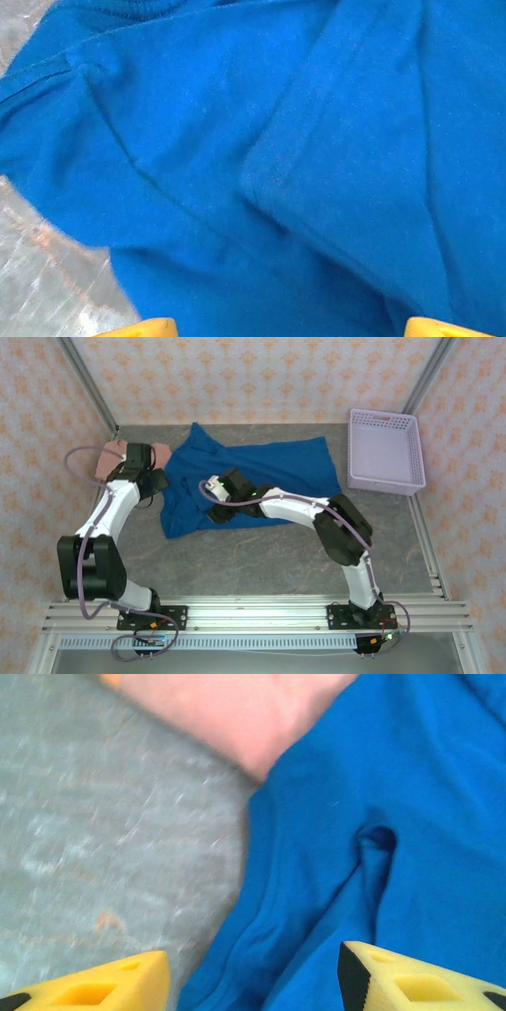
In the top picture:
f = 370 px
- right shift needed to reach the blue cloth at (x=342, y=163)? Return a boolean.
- True
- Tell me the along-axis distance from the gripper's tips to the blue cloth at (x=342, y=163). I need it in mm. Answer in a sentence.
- Along the tool axis, the blue cloth at (x=342, y=163) sits beyond the tool tip by 86 mm.
